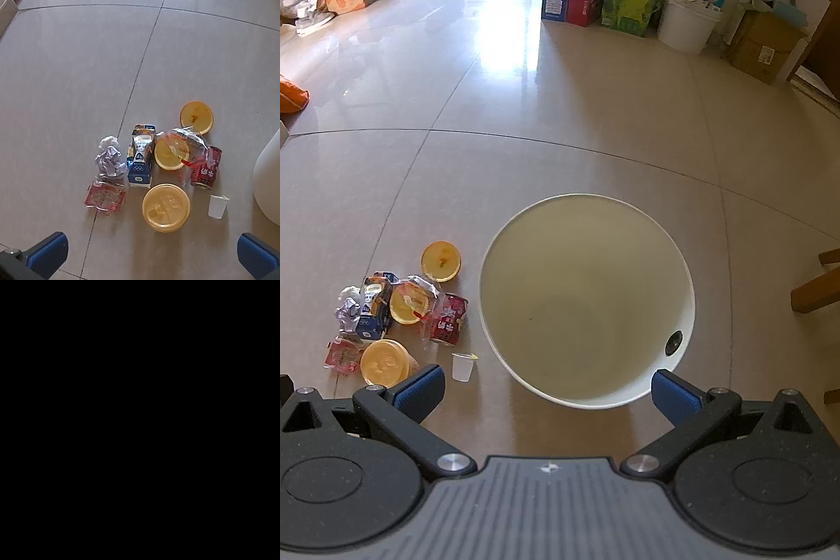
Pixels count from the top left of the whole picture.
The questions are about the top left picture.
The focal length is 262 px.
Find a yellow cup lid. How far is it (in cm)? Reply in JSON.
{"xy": [166, 206], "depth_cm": 43.7}
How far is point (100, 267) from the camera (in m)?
0.54
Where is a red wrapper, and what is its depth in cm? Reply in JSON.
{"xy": [105, 199], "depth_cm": 56.7}
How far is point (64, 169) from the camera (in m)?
0.60
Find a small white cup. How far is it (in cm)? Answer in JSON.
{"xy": [218, 206], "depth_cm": 53.3}
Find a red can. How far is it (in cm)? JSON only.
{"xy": [207, 170], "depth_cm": 51.9}
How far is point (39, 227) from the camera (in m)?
0.58
